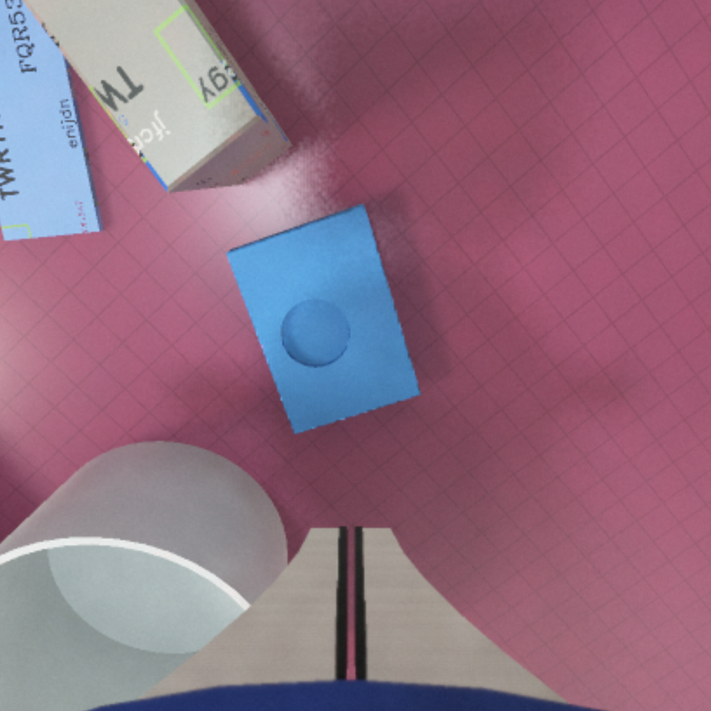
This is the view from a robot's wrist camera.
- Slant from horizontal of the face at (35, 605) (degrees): 87°
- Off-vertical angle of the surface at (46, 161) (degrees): 90°
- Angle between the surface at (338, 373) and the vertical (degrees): 89°
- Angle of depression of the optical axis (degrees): 75°
